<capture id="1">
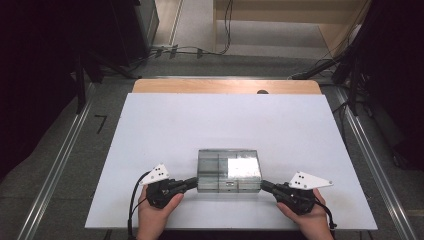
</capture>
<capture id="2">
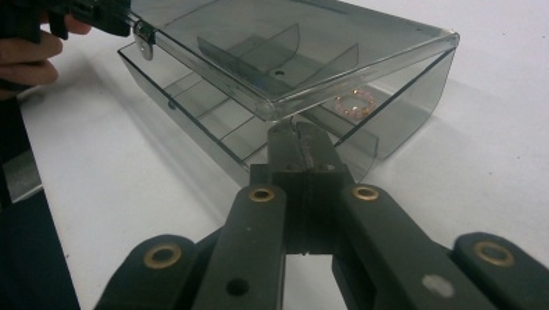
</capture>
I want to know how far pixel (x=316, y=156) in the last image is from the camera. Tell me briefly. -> About 8.9 centimetres.
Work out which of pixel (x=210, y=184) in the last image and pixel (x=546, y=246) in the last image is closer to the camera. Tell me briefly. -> Should be pixel (x=546, y=246) in the last image.
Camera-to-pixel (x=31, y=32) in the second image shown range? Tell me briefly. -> Its depth is about 22.4 centimetres.
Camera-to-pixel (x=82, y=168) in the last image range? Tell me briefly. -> Close to 20.7 centimetres.
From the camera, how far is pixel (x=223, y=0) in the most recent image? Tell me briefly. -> Its depth is about 22.8 centimetres.
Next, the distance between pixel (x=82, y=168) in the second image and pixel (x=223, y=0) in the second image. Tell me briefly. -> Best guess: 15.9 centimetres.
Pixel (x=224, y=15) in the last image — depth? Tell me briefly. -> I'd estimate 20.6 centimetres.
